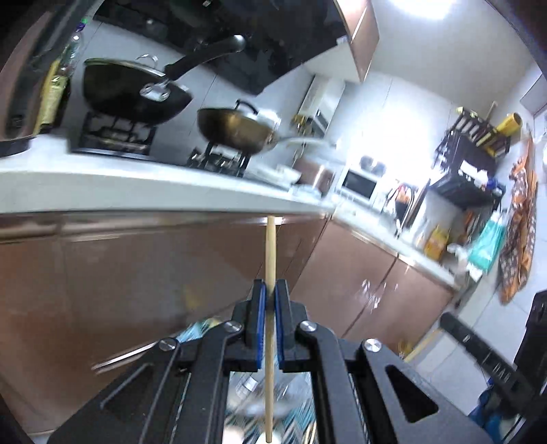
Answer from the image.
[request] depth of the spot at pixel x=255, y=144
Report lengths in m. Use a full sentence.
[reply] Along the camera's viewing axis, the spot at pixel x=255, y=144 is 0.653 meters out.
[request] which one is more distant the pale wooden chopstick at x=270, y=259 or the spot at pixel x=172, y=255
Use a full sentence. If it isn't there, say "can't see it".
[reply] Of the pale wooden chopstick at x=270, y=259 and the spot at pixel x=172, y=255, the more remote from the camera is the spot at pixel x=172, y=255.
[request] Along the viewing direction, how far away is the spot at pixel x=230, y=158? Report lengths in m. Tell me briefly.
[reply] The depth of the spot at pixel x=230, y=158 is 0.733 meters.
